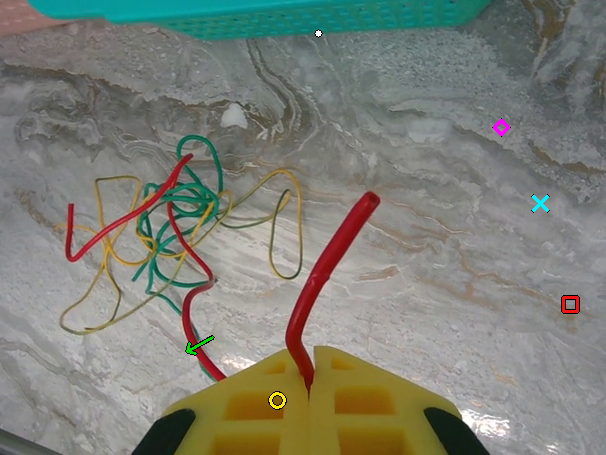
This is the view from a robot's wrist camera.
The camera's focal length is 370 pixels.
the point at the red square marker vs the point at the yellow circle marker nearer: point at the yellow circle marker
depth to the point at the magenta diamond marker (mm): 210
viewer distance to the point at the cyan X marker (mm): 204
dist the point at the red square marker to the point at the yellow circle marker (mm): 197
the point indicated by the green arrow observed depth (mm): 275
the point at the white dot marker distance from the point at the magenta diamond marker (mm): 128
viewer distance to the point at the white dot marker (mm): 241
